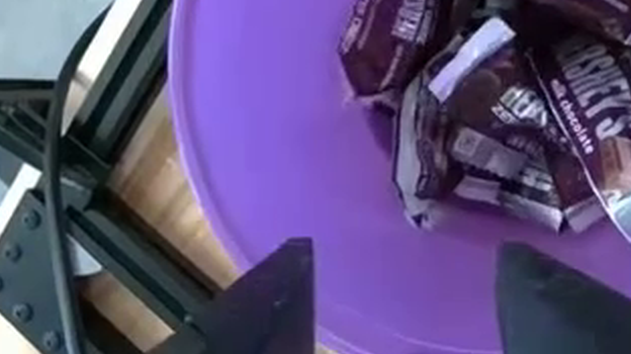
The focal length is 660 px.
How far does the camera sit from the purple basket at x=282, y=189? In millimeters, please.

~193 millimeters

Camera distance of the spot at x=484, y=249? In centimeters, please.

~22.1 centimeters

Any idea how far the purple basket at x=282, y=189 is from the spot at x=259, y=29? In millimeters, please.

~46 millimeters

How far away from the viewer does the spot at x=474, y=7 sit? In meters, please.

~0.216 meters

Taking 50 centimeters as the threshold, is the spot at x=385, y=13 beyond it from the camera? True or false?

false

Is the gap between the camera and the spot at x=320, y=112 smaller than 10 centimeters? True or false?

false

